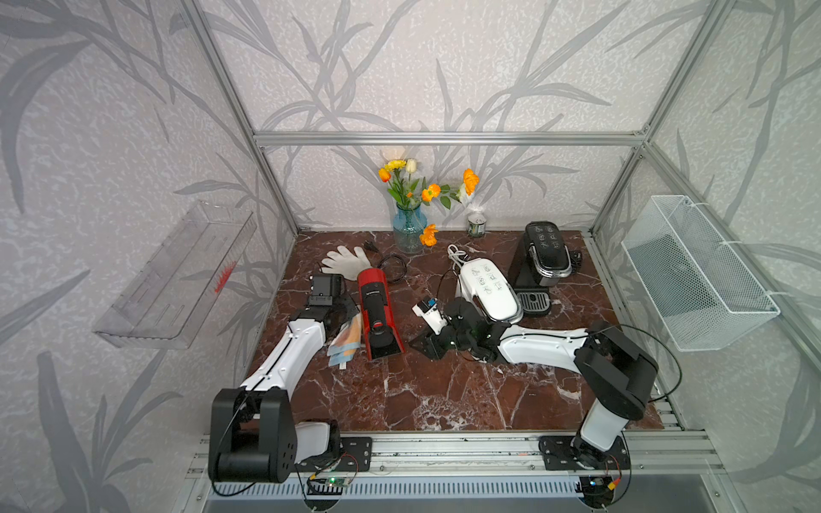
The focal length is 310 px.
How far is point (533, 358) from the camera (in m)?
0.59
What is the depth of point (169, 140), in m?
0.69
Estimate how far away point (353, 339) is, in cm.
78.1
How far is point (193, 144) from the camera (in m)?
0.76
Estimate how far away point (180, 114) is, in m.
0.72
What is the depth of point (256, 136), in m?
0.94
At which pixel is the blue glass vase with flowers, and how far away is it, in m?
(411, 232), 1.078 m
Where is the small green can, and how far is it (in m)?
(476, 223), 1.180 m
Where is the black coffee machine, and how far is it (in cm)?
(538, 260), 84.4 cm
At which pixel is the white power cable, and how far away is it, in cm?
(455, 254), 111.2 cm
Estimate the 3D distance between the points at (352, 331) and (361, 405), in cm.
20.6
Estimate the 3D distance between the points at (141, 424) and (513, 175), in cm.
115.7
